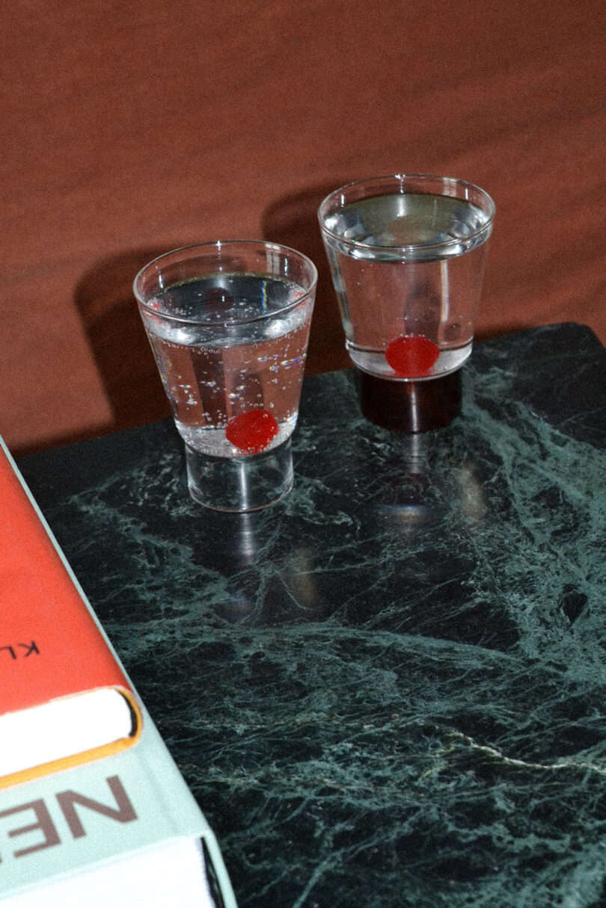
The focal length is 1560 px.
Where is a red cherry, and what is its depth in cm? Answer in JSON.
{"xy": [251, 430], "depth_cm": 60.5}
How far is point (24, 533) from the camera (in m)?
0.55
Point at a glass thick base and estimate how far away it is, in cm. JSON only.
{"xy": [240, 478], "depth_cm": 62.9}
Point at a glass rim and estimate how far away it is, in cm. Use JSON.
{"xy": [218, 246], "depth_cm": 63.5}
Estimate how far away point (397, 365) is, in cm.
64.4
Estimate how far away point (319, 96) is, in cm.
85.0
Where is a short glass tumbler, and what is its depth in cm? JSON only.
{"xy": [231, 362], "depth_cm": 58.8}
